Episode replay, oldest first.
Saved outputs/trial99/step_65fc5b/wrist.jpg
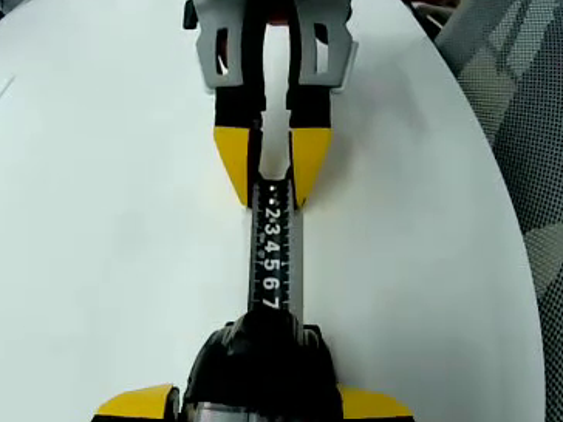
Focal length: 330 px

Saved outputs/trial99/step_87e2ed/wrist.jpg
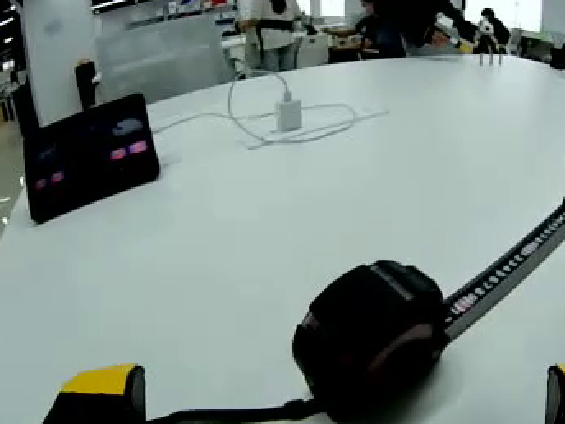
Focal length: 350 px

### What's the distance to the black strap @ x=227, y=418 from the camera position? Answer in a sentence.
From where the picture was taken, the black strap @ x=227, y=418 is about 18.8 cm away.

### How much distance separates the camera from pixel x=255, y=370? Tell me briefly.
The distance between the lens and pixel x=255, y=370 is 22.6 cm.

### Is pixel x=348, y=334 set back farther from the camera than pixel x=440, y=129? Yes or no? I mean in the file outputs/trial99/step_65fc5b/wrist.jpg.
no

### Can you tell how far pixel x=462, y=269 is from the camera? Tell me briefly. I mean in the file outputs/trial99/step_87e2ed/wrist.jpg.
The distance between the lens and pixel x=462, y=269 is 27.4 cm.

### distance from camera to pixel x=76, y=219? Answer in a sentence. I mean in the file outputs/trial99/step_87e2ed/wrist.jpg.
From where the picture was taken, pixel x=76, y=219 is about 45.0 cm away.

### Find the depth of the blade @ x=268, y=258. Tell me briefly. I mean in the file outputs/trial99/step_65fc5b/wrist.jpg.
Measured from the camera, the blade @ x=268, y=258 is 17.8 cm away.

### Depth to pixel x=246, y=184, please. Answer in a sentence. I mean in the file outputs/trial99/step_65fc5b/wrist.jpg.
As far as I can tell, pixel x=246, y=184 is 18.8 cm from the camera.

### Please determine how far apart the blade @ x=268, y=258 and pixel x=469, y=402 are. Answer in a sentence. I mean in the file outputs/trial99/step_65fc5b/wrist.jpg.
Taking depth into account, the blade @ x=268, y=258 and pixel x=469, y=402 are 14.2 cm apart.

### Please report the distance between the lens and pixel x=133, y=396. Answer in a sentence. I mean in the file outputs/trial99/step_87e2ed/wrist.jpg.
The estimated depth of pixel x=133, y=396 from the camera is 8.6 cm.

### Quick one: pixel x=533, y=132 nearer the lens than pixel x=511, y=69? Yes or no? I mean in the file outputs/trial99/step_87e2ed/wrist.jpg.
yes

